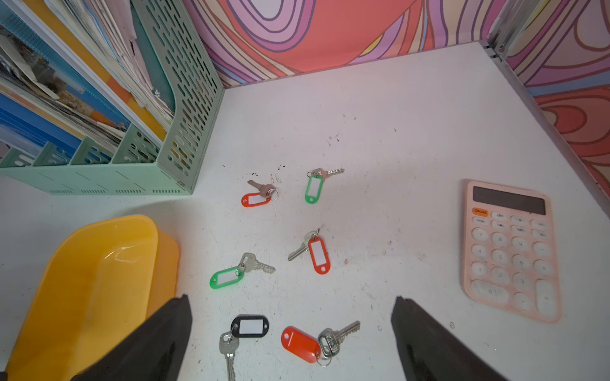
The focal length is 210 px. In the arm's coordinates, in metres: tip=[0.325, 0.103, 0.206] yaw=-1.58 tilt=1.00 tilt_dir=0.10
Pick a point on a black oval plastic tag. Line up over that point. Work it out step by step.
Black oval plastic tag: pixel (248, 326)
Where the gripper would land: (320, 319)
Gap right in the image ≈ -0.092 m
Gap up in the image ≈ -0.008 m
Image right, in the arm's axes = (cos(yaw), sin(yaw)) = (cos(-1.58), sin(-1.58)) = (-0.009, -1.000)
Image up, in the arm's axes = (-sin(yaw), cos(yaw)) = (1.000, -0.009)
Move = gap right × image right + gap up × image up = -0.092 × (-0.009, -1.000) + (-0.008) × (1.000, -0.009) = (-0.007, 0.092) m
Goal = tip + move = (0.325, 0.103) + (-0.007, 0.092) = (0.318, 0.195) m
Distance to move = √((-0.007)² + 0.092²) = 0.092 m
Lined up before moving (within 0.02 m)? 0.092 ≥ 0.02, so no
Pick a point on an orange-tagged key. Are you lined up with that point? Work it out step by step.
Orange-tagged key: pixel (299, 343)
Where the gripper would land: (320, 319)
Gap right in the image ≈ -0.027 m
Gap up in the image ≈ -0.023 m
Image right, in the arm's axes = (cos(yaw), sin(yaw)) = (cos(-1.58), sin(-1.58)) = (-0.009, -1.000)
Image up, in the arm's axes = (-sin(yaw), cos(yaw)) = (1.000, -0.009)
Move = gap right × image right + gap up × image up = -0.027 × (-0.009, -1.000) + (-0.023) × (1.000, -0.009) = (-0.023, 0.027) m
Goal = tip + move = (0.325, 0.103) + (-0.023, 0.027) = (0.302, 0.130) m
Distance to move = √((-0.023)² + 0.027²) = 0.035 m
Lined up (within 0.02 m)? 0.035 ≥ 0.02, so no
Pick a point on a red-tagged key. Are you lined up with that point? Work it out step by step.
Red-tagged key: pixel (318, 251)
Where the gripper would land: (320, 319)
Gap right in the image ≈ 0.000 m
Gap up in the image ≈ 0.077 m
Image right, in the arm's axes = (cos(yaw), sin(yaw)) = (cos(-1.58), sin(-1.58)) = (-0.009, -1.000)
Image up, in the arm's axes = (-sin(yaw), cos(yaw)) = (1.000, -0.009)
Move = gap right × image right + gap up × image up = 0.000 × (-0.009, -1.000) + 0.077 × (1.000, -0.009) = (0.077, -0.001) m
Goal = tip + move = (0.325, 0.103) + (0.077, -0.001) = (0.402, 0.102) m
Distance to move = √(0.077² + (-0.001)²) = 0.077 m
Lined up (within 0.02 m)? 0.077 ≥ 0.02, so no
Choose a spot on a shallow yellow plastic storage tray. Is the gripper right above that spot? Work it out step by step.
Shallow yellow plastic storage tray: pixel (109, 278)
Where the gripper would land: (320, 319)
Gap right in the image ≈ -0.328 m
Gap up in the image ≈ 0.048 m
Image right, in the arm's axes = (cos(yaw), sin(yaw)) = (cos(-1.58), sin(-1.58)) = (-0.009, -1.000)
Image up, in the arm's axes = (-sin(yaw), cos(yaw)) = (1.000, -0.009)
Move = gap right × image right + gap up × image up = -0.328 × (-0.009, -1.000) + 0.048 × (1.000, -0.009) = (0.051, 0.328) m
Goal = tip + move = (0.325, 0.103) + (0.051, 0.328) = (0.376, 0.431) m
Distance to move = √(0.051² + 0.328²) = 0.332 m
Lined up (within 0.02 m)? 0.332 ≥ 0.02, so no
